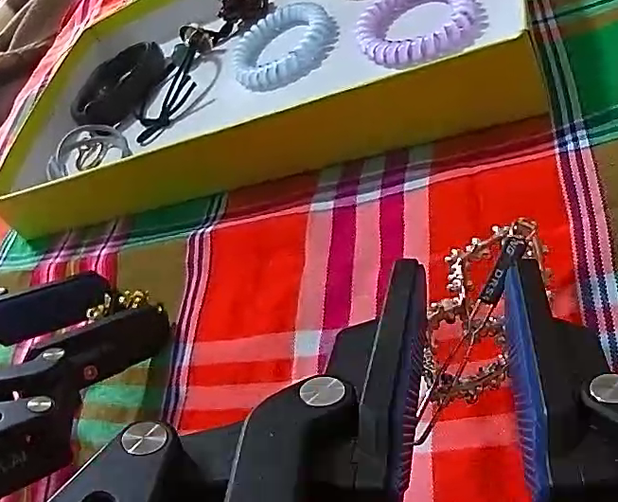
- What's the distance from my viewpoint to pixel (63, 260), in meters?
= 0.265
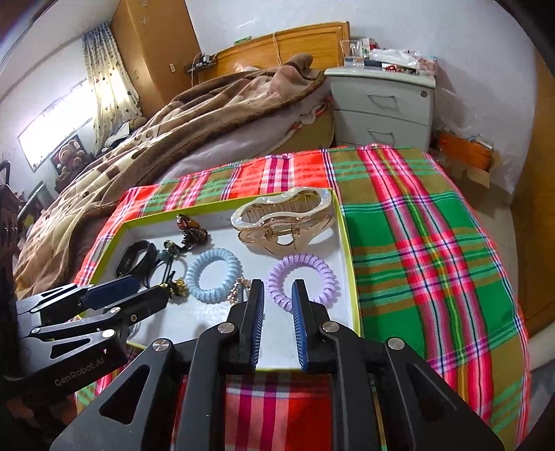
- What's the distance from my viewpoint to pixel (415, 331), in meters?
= 0.117
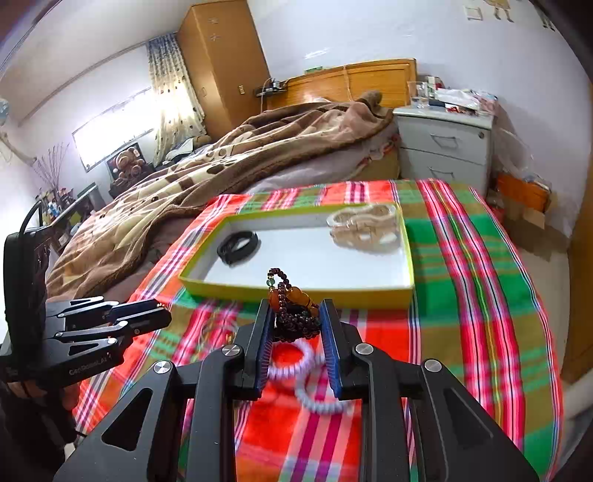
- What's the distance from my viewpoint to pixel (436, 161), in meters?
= 0.708
